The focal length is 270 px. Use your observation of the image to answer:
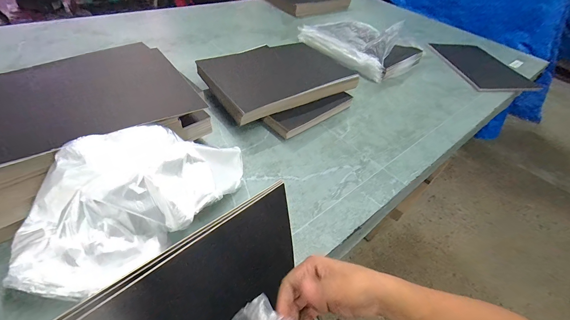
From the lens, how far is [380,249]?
1402mm

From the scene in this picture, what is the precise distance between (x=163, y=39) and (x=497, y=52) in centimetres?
149.6

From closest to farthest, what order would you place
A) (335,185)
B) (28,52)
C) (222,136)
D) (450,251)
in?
(335,185), (222,136), (28,52), (450,251)

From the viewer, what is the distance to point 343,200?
1.720 ft

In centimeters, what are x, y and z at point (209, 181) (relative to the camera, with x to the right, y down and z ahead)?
(-12.5, 3.6, 43.8)

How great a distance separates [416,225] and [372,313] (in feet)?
4.706

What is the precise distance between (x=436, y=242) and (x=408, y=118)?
112.0 cm

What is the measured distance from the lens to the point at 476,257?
1596 millimetres

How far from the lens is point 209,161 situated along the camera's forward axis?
44.4 centimetres

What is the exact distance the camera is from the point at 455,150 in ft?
7.019

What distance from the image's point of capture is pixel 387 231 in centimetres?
145.7

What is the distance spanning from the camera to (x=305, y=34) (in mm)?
1020

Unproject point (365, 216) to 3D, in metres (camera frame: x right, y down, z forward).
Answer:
(0.153, 0.108, 0.506)

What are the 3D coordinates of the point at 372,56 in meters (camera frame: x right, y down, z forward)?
(0.280, -0.332, 0.851)

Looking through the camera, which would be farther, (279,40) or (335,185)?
(279,40)

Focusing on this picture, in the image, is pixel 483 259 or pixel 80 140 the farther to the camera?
pixel 483 259

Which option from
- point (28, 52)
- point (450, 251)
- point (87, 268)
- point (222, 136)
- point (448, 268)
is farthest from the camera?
point (450, 251)

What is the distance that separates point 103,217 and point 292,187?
30.9 centimetres

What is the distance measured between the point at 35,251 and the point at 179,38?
845mm

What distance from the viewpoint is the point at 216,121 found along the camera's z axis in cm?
64.9

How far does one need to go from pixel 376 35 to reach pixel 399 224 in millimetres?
1009

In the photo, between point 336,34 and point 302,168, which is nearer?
point 302,168

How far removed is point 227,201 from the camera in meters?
0.495
